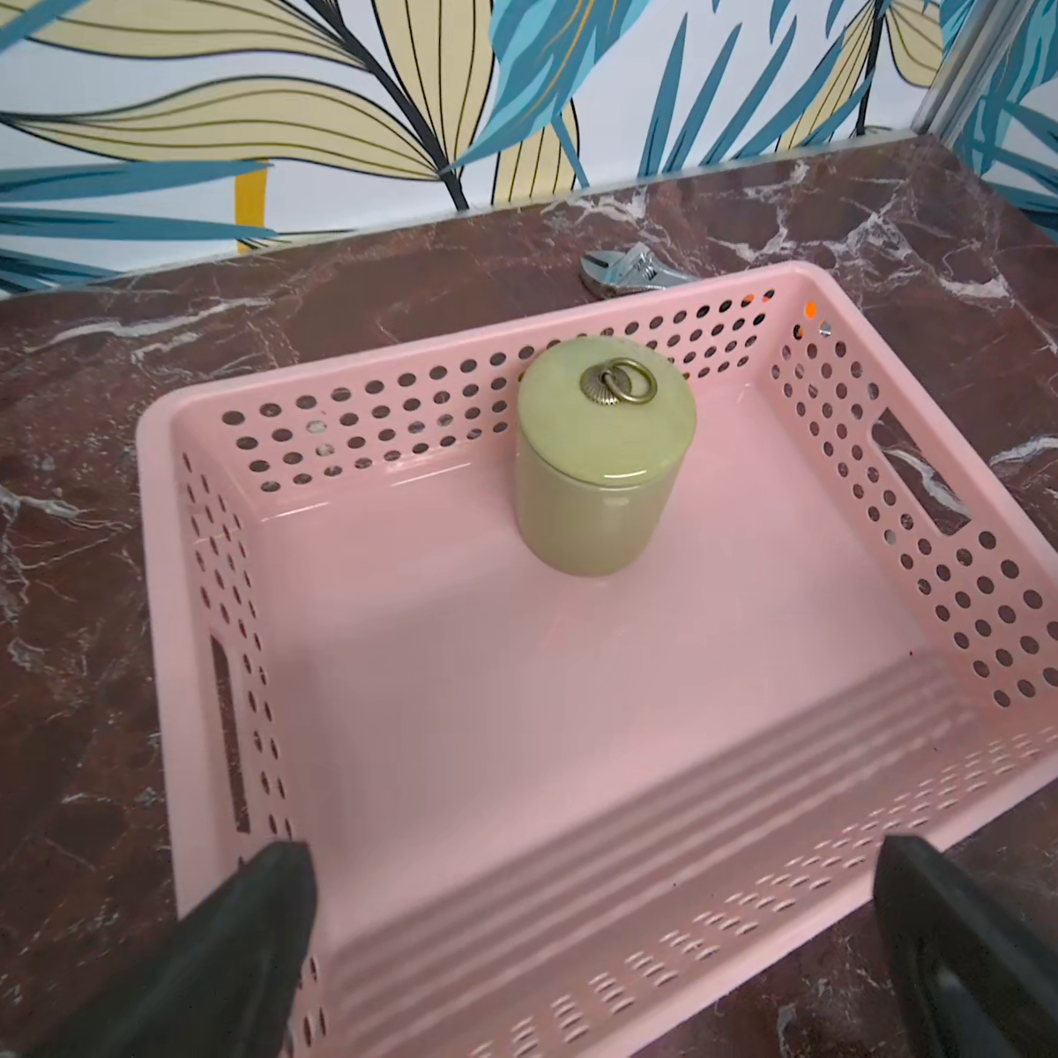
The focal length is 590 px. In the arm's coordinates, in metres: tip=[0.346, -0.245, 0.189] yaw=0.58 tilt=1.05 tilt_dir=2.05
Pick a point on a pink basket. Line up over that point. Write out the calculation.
Pink basket: at (591, 784)
Spot straight below the gripper: (525, 906)
Error right in the picture ~ 0.028 m
Error up in the picture ~ 0.044 m
Picture right, in the arm's axes = (cos(yaw), sin(yaw)) = (cos(0.58), sin(0.58)) = (0.836, 0.548)
Picture up, in the arm's axes = (-sin(yaw), cos(yaw)) = (-0.548, 0.836)
Move = error right * picture right + error up * picture up = 0.028 * (0.836, 0.548) + 0.044 * (-0.548, 0.836) = (-0.001, 0.052) m
Goal = tip + move = (0.346, -0.245) + (-0.001, 0.052) = (0.345, -0.193) m
Distance to move = sqrt((-0.001)**2 + 0.052**2) = 0.052 m
Lined up already (within 0.02 m)? 0.052 >= 0.02, so no
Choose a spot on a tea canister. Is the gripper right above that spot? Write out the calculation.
Tea canister: at (603, 394)
Spot straight below the gripper: (525, 906)
Error right in the picture ~ 0.018 m
Error up in the picture ~ 0.169 m
Picture right, in the arm's axes = (cos(yaw), sin(yaw)) = (cos(0.58), sin(0.58)) = (0.836, 0.548)
Picture up, in the arm's axes = (-sin(yaw), cos(yaw)) = (-0.548, 0.836)
Move = error right * picture right + error up * picture up = 0.018 * (0.836, 0.548) + 0.169 * (-0.548, 0.836) = (-0.078, 0.151) m
Goal = tip + move = (0.346, -0.245) + (-0.078, 0.151) = (0.268, -0.094) m
Distance to move = sqrt((-0.078)**2 + 0.151**2) = 0.170 m
Lined up (within 0.02 m)? 0.170 >= 0.02, so no
